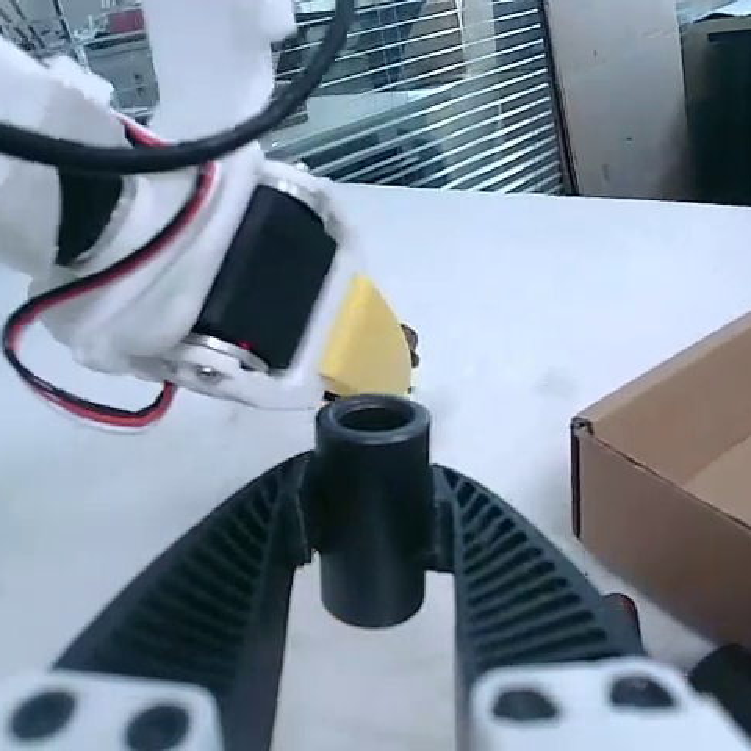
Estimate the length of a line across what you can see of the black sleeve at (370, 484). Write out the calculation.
Actual size: about 4.3 cm
Opposite edges: (370, 395), (370, 628)
Size in pixels = 628 - 395 = 233 px
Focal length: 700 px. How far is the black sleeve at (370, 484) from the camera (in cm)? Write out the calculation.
Distance from the camera = focal length * actual size / size in pixels = 700 * 4.3 / 233 = 12.9 cm
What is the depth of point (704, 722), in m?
0.071
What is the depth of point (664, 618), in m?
0.187
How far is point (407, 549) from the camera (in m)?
0.126
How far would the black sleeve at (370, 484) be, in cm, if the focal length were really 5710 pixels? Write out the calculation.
Distance from the camera = focal length * actual size / size in pixels = 5710 * 4.3 / 233 = 105.4 cm
